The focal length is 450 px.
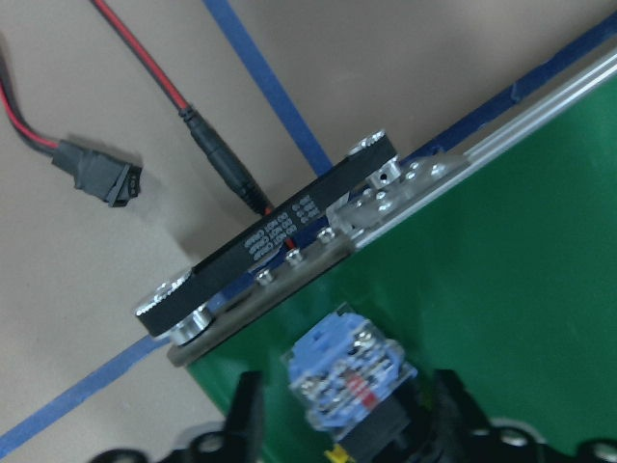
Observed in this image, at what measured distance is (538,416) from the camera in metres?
0.187

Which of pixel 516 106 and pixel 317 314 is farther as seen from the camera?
pixel 516 106

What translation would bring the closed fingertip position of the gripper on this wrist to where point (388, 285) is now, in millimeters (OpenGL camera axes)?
(17, 37, -9)

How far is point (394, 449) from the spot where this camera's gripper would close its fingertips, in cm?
2.7

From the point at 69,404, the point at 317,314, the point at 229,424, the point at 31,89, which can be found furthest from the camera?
the point at 69,404

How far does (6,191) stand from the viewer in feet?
0.695

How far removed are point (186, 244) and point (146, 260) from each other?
22 mm

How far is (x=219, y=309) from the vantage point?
0.171 metres

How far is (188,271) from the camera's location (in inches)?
6.51

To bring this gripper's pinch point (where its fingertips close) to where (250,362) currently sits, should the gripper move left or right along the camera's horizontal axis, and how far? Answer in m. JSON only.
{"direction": "left", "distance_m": 0.035}

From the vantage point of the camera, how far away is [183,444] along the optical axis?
0.800 ft

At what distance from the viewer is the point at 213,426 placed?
0.245 meters

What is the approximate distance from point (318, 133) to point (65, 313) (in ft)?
0.514

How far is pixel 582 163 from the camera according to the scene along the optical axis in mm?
173

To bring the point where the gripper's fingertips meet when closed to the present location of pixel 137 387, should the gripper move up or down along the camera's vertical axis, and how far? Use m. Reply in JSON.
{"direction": "down", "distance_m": 0.024}

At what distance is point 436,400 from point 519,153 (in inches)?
3.75

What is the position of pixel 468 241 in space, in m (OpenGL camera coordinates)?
(0.060, -0.003, -0.172)

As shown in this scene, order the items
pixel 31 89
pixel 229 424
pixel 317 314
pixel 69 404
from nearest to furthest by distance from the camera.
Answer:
pixel 229 424
pixel 317 314
pixel 31 89
pixel 69 404

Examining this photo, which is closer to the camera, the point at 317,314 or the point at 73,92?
the point at 317,314

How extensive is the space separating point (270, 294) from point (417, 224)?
0.198 ft

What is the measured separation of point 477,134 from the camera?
0.234 metres

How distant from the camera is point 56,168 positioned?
0.698 feet

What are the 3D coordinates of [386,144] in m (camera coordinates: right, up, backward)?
(0.032, 0.038, -0.192)

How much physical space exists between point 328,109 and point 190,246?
3.86 inches

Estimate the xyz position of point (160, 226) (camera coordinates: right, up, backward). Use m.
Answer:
(-0.075, 0.004, -0.223)

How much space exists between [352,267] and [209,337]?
5.8 centimetres

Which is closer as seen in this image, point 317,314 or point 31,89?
point 317,314
